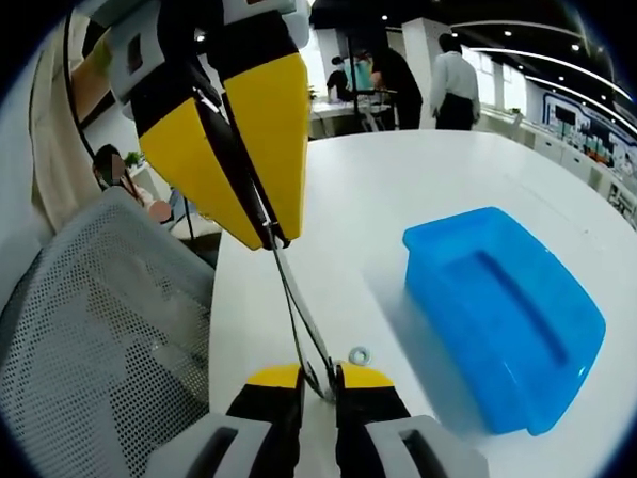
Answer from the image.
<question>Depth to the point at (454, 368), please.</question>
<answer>0.116 m</answer>
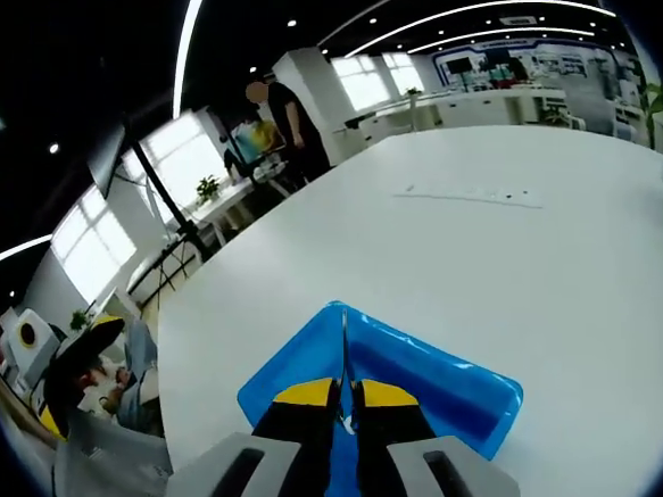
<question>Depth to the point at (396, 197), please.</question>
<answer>0.452 m</answer>
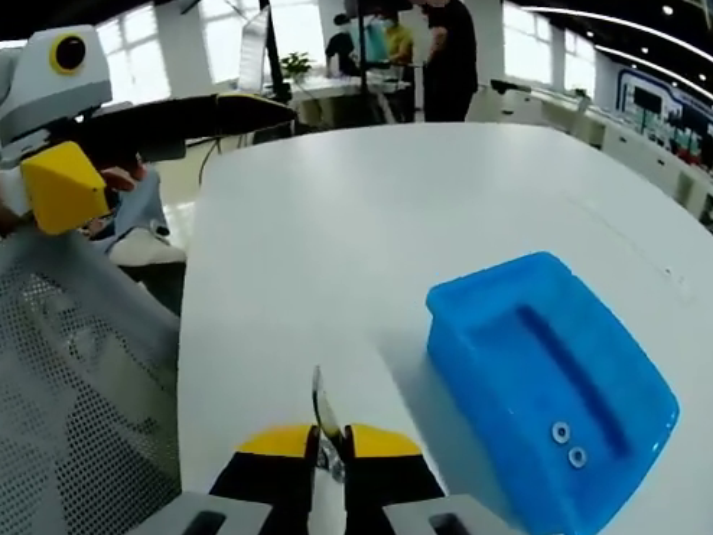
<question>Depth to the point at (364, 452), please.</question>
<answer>0.081 m</answer>
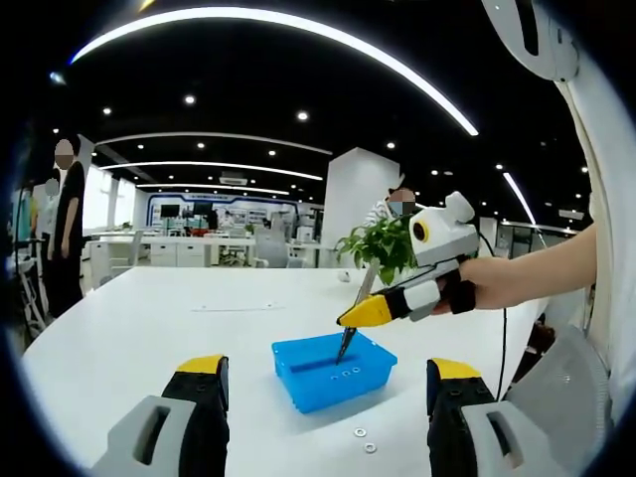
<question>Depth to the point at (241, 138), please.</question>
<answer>3.119 m</answer>
